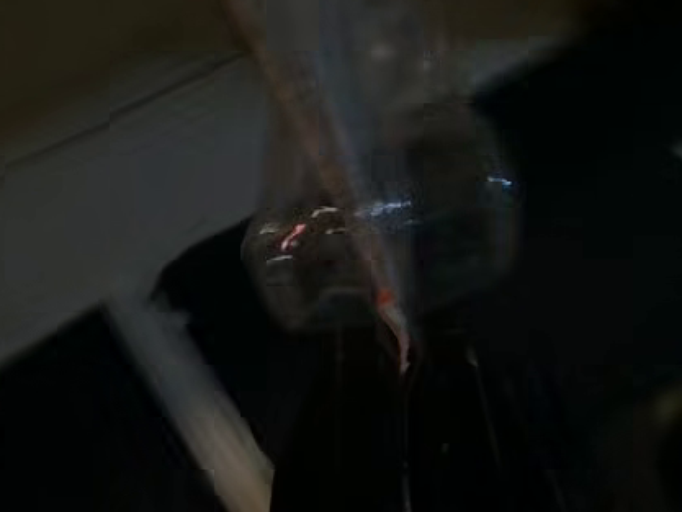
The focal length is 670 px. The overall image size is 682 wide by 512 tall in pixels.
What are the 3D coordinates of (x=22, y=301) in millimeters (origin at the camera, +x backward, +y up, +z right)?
(-644, -45, -314)

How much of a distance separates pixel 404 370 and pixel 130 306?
1.983ft

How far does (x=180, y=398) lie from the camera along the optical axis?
0.635m

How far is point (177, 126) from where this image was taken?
2.331ft

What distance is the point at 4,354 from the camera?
2.067 feet

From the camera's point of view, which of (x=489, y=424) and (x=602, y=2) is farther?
(x=602, y=2)

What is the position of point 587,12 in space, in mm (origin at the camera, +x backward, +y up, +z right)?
(-818, 304, 308)

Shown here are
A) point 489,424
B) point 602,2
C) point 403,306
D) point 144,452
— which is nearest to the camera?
point 489,424

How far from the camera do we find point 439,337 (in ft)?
0.298

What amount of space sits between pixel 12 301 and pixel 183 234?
0.587ft

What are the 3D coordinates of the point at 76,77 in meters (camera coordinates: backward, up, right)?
(-0.726, 0.200, -0.297)

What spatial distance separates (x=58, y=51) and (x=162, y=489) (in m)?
0.492

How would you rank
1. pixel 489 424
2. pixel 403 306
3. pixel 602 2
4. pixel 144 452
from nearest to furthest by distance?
pixel 489 424 < pixel 403 306 < pixel 144 452 < pixel 602 2

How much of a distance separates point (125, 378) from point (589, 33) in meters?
0.672

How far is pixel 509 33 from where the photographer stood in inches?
31.48

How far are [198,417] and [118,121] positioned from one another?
0.329m

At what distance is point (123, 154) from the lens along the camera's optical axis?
69.9cm

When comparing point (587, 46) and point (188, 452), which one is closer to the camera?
point (188, 452)

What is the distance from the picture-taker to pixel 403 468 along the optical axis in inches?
2.99

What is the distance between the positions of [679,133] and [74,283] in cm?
69.5

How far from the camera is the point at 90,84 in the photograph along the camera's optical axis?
2.373 feet

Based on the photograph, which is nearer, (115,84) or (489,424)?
(489,424)

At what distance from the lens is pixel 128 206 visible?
0.680 meters
